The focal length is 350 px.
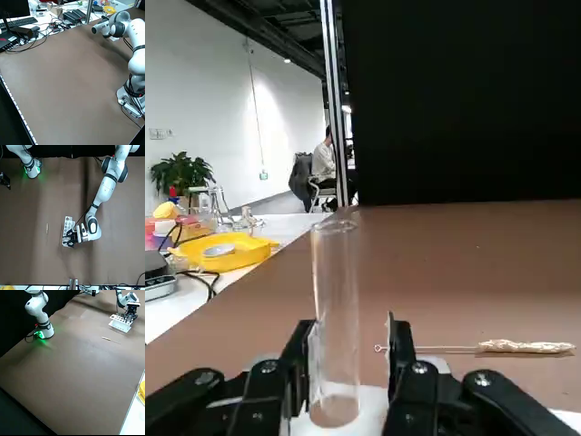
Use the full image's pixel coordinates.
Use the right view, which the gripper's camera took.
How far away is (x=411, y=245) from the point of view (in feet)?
2.440

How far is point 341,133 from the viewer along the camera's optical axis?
121.9 cm

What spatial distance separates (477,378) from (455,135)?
116.7 centimetres

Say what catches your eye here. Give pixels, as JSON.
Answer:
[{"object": "clear glass test tube", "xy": [335, 318]}]

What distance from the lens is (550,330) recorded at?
374 millimetres

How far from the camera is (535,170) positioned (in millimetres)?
1152

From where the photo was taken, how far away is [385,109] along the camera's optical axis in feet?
3.988

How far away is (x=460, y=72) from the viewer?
1.142 m

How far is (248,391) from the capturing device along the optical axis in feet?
0.313

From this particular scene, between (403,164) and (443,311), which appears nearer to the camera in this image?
(443,311)

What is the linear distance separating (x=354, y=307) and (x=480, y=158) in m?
1.127

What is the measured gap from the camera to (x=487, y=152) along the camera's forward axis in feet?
3.849

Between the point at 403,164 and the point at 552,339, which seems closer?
the point at 552,339

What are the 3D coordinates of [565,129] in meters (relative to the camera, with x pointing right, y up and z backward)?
(0.652, 0.285, -1.106)

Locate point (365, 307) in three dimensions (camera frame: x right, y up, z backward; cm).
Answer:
(0.3, -12.0, -47.1)

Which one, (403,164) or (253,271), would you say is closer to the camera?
(253,271)

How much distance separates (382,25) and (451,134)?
42.4cm

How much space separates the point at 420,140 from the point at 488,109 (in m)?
0.242
